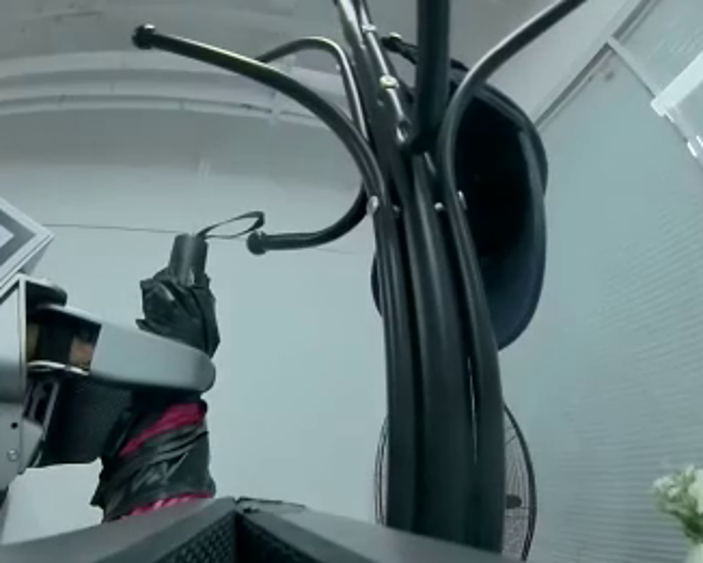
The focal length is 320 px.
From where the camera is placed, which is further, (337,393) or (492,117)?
(337,393)

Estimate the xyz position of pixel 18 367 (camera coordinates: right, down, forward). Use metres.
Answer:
(-0.134, 0.032, 0.083)

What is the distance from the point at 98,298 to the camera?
3.896ft

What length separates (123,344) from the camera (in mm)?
136

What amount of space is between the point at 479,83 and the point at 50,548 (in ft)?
1.145

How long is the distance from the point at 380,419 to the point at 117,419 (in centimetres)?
156.9

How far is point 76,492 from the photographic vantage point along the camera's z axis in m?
0.772

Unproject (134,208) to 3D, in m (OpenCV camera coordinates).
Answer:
(-1.118, -0.442, 1.486)

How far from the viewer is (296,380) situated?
145.2cm

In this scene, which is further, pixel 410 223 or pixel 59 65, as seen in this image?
pixel 59 65

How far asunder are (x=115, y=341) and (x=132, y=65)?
1788 millimetres

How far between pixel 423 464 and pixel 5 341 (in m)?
0.204

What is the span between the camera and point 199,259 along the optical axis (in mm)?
242

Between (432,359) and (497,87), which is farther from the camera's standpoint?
(497,87)

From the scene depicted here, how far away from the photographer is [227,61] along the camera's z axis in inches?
9.31

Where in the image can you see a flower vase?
(691,514)

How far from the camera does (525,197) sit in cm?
22.5

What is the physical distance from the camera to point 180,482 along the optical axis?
14.0 cm
